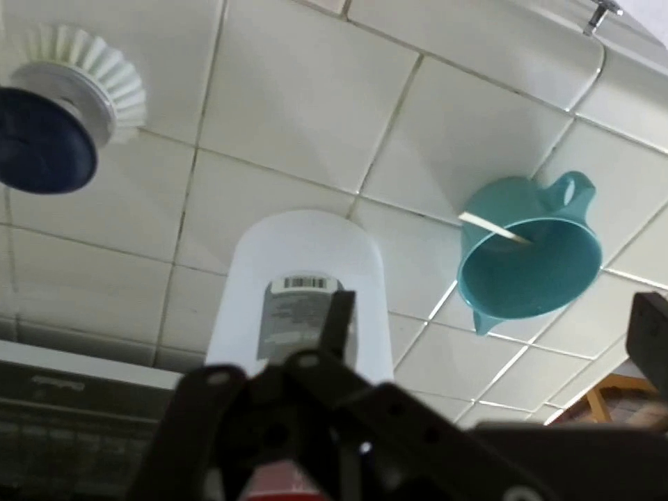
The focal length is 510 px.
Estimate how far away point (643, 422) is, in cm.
159.5
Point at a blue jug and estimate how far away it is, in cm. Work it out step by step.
Location: (536, 275)
Edge pixels: (519, 176), (535, 317)
Size in the image = sqrt((535 - 519)**2 + (317 - 176)**2) = 142 px
Physical size ~ 10.2 cm
Distance = focal length * physical size / size in the image = 510 * 10.2 / 142 = 36.6 cm
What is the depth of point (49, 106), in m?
0.24
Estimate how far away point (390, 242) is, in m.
0.40
